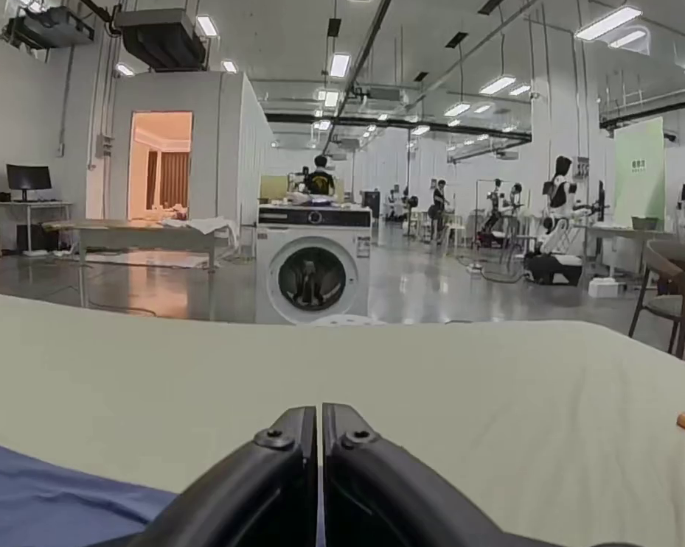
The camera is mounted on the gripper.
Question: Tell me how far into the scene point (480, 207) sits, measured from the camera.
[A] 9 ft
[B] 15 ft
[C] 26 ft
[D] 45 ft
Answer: [C]

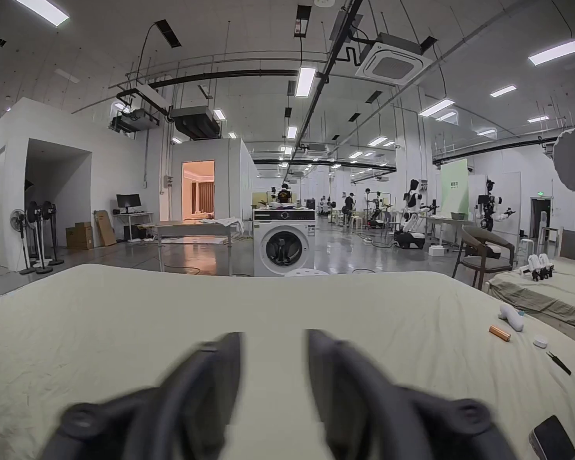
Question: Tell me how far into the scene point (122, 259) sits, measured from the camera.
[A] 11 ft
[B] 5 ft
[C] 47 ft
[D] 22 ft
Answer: [A]

